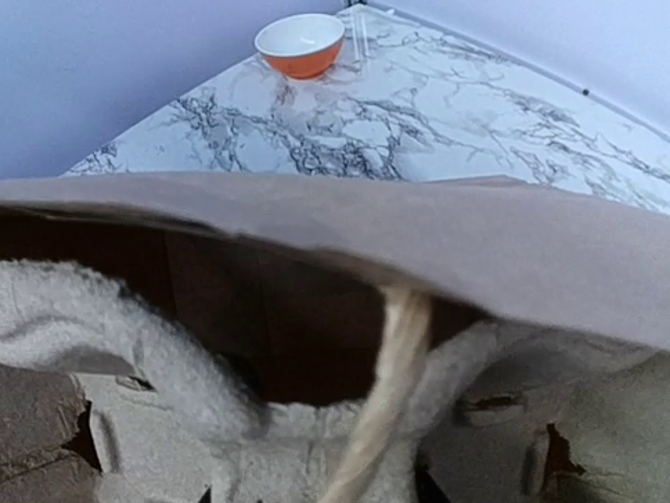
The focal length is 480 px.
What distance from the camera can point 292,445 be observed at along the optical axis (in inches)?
2.66

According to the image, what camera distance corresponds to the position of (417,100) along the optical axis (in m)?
0.55

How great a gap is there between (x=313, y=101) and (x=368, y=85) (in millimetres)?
74

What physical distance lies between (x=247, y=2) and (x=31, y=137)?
37.8 centimetres

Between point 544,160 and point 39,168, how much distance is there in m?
0.64

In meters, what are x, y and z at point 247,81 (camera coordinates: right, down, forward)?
(-0.119, -0.234, 0.620)

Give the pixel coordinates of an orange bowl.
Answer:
[302, 42]

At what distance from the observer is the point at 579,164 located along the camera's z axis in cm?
45.4

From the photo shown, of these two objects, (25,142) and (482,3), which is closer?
(25,142)

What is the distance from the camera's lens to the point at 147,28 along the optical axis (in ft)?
1.89

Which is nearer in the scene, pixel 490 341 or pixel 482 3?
pixel 490 341

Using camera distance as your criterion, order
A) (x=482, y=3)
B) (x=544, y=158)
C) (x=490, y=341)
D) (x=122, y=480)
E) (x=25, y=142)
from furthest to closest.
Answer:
(x=482, y=3) → (x=25, y=142) → (x=544, y=158) → (x=122, y=480) → (x=490, y=341)

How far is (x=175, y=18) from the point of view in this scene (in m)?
0.60

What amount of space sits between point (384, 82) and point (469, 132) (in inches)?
5.53

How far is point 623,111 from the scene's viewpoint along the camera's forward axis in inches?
19.87

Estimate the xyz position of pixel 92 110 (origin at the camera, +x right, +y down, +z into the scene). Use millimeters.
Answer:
(-334, -196, 582)

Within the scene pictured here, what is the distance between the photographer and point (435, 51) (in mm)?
611

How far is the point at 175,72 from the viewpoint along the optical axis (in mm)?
644
